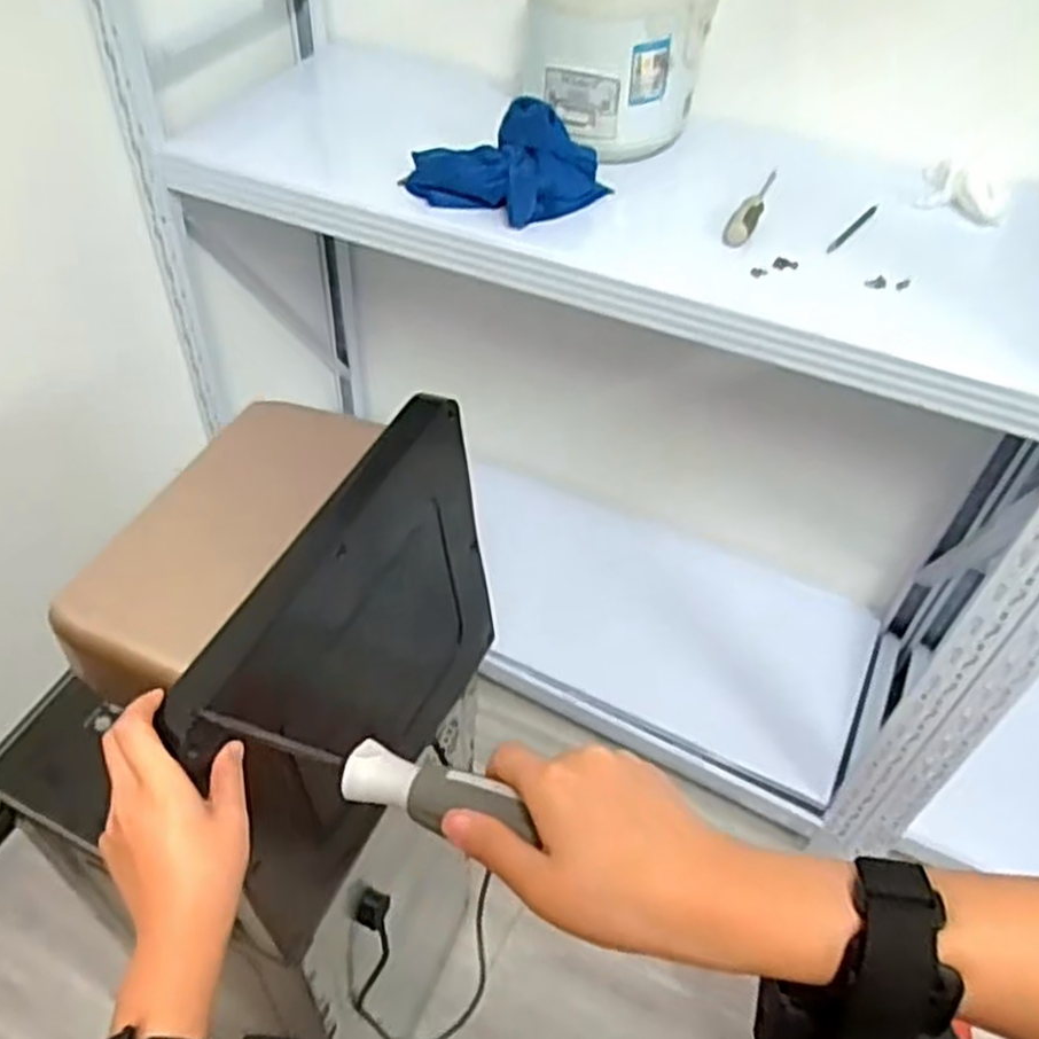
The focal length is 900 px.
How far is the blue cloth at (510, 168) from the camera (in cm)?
107.2
